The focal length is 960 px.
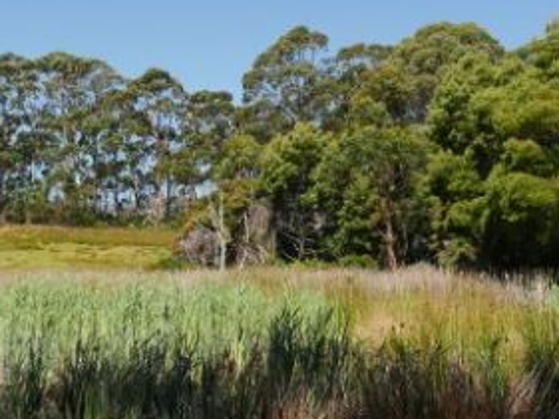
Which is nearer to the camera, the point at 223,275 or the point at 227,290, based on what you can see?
the point at 227,290

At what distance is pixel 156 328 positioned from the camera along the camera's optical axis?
31.0ft

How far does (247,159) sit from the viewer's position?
41.2 metres

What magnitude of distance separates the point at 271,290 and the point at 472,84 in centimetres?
1648

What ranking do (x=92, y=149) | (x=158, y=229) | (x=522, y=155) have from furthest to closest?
(x=92, y=149), (x=158, y=229), (x=522, y=155)

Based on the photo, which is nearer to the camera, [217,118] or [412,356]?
[412,356]

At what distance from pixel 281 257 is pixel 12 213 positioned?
3566 cm

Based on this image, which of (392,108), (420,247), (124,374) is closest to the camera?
(124,374)

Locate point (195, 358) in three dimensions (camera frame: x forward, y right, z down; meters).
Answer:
(8.25, -0.70, 1.24)

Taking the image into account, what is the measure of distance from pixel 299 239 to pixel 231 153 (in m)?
7.63

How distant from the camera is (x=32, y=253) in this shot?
39469 mm

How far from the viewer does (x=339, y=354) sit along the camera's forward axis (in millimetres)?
8328

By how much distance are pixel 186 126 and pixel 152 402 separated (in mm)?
64423

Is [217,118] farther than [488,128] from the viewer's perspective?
Yes

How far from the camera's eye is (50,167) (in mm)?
71928

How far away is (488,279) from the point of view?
17803 mm

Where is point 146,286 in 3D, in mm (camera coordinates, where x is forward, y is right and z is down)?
(13903, -1906, 1088)

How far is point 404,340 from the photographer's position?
1060 cm

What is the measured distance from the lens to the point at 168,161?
66.3m

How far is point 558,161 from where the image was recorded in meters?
23.2

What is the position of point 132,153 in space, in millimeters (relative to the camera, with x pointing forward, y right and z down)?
(71225, -10920, -4180)

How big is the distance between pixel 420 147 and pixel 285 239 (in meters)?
7.35

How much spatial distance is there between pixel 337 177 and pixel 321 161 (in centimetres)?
111
